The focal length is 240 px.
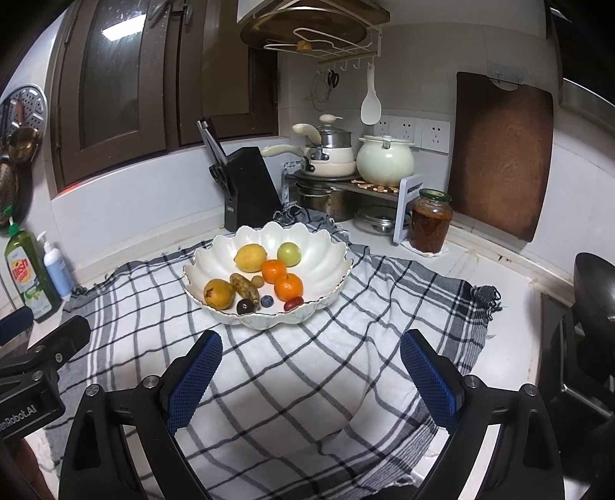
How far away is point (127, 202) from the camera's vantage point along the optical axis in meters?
0.470

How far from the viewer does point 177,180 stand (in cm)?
54.9

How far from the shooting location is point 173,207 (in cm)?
57.3

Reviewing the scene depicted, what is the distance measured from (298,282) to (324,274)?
0.248 ft

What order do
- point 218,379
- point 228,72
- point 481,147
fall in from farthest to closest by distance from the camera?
point 228,72 > point 481,147 > point 218,379

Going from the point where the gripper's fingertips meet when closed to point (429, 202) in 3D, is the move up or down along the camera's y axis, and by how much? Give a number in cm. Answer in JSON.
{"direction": "up", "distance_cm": 17.9}

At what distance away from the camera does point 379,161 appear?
53.4 centimetres

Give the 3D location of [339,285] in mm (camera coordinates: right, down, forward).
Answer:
(39, 29, 317)

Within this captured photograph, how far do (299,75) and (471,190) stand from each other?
2.162 feet

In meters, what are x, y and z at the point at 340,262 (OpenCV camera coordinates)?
(0.051, -0.003, 0.412)

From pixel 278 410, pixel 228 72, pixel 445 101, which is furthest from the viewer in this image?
pixel 228 72

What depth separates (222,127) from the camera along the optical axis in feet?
2.052

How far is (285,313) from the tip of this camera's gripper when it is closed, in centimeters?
16.3

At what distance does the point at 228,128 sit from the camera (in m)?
0.640

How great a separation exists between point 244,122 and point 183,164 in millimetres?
267

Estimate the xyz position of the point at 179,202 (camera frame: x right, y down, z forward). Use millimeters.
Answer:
(-371, -175, 582)

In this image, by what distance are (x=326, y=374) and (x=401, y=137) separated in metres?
0.656

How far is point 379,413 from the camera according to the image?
0.222m

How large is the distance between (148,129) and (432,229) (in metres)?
0.767

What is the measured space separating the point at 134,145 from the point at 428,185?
0.830m

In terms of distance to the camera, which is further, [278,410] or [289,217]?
[289,217]

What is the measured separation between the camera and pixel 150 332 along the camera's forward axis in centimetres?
31.9

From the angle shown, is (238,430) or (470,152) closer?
(238,430)

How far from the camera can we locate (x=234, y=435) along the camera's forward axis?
198 mm

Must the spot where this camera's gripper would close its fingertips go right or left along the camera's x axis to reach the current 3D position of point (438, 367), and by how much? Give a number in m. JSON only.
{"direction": "right", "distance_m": 0.047}

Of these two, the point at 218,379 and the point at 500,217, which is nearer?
the point at 218,379

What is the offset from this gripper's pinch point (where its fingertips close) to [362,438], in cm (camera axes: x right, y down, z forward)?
(5.4, 15.0, 7.1)
